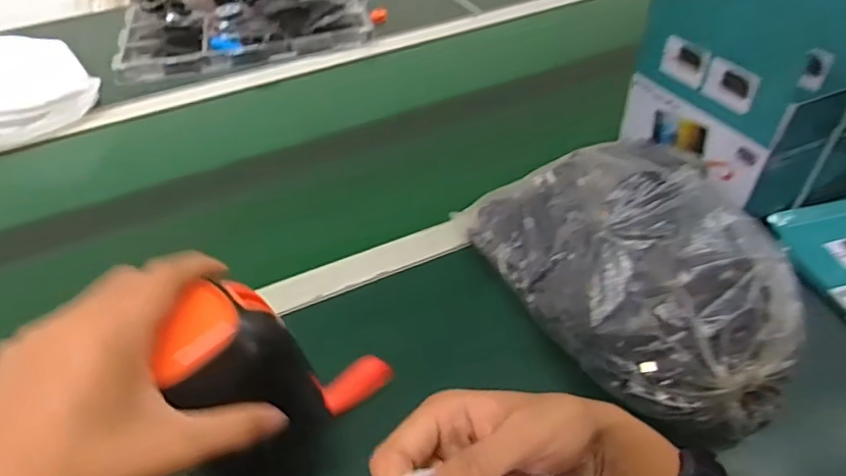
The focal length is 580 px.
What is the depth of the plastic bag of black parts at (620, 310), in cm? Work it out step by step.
Endpoints: (524, 176), (769, 421)
Real size: about 28.3 cm
Size in pixels = sqrt((769 - 524)^2 + (421 - 176)^2) = 346 px
Depth = focal length * real size / size in pixels = 580 * 28.3 / 346 = 47.4 cm
